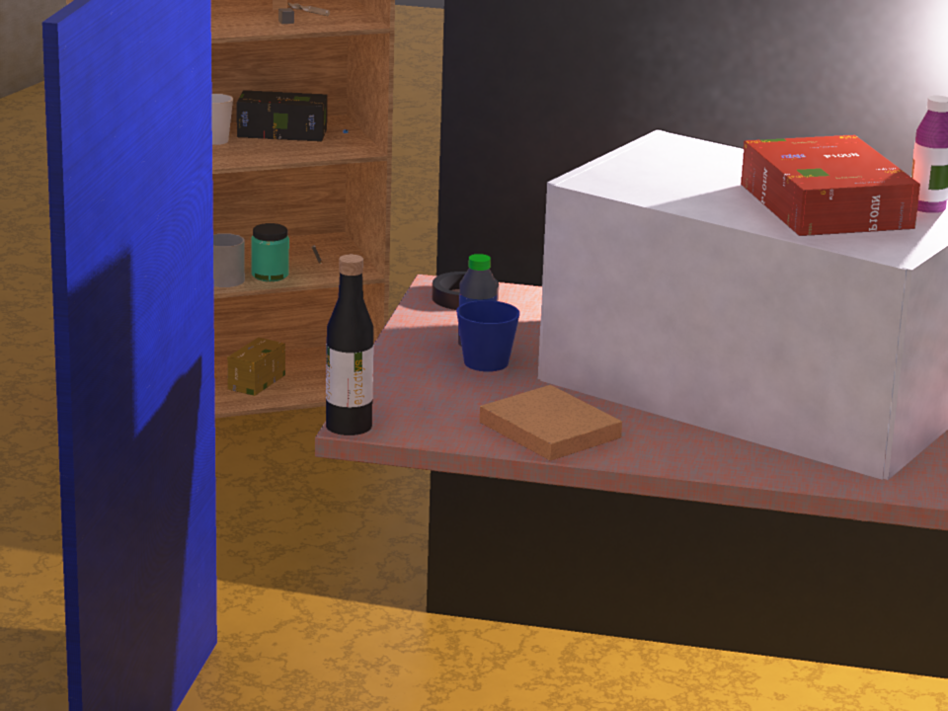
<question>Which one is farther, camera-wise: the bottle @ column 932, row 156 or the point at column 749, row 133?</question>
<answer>point at column 749, row 133</answer>
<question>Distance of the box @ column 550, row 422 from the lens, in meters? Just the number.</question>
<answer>3.01</answer>
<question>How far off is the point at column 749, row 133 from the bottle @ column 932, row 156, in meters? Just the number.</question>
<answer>0.60</answer>
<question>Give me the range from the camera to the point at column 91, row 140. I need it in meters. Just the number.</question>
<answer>3.01</answer>
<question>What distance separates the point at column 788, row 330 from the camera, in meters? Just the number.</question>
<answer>2.95</answer>
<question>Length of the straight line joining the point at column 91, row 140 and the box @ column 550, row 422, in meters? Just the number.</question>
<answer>0.69</answer>
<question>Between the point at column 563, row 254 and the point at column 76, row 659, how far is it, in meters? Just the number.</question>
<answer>0.86</answer>
